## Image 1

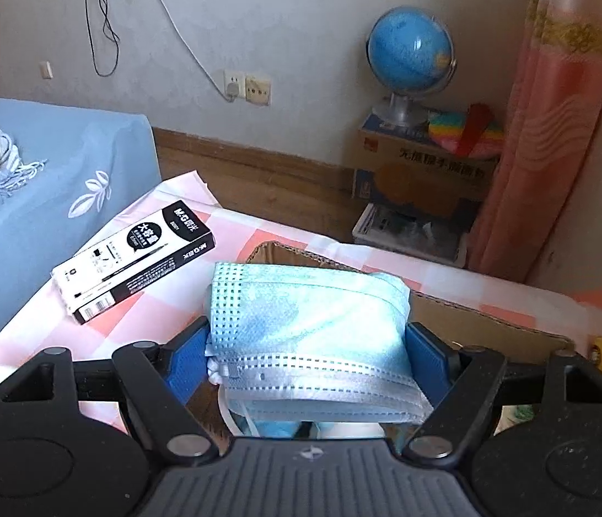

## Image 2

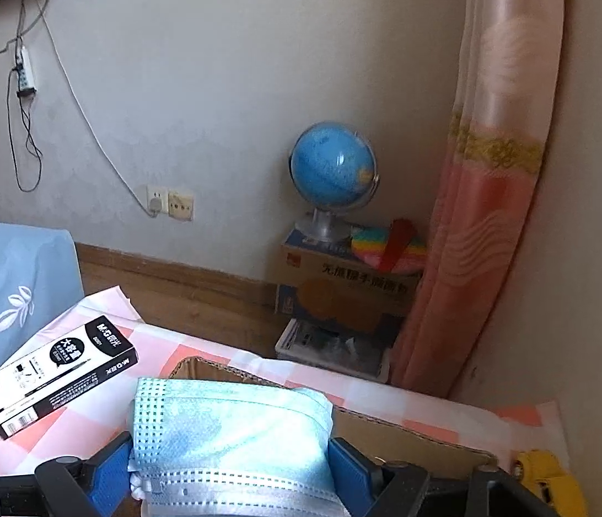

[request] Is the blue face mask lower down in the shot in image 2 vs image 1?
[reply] Yes.
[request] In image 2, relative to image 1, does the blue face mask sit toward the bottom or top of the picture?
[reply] Bottom.
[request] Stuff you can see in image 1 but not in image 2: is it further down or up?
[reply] Down.
